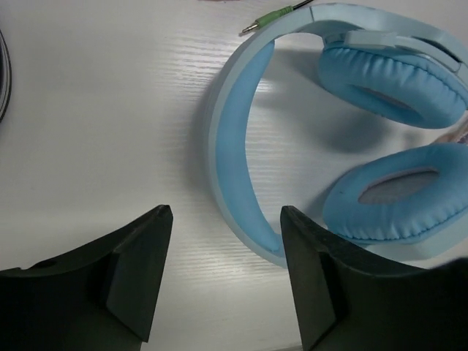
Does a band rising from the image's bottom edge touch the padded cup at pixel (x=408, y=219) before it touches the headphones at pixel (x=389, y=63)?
yes

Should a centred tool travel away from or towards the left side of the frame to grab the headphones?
away from

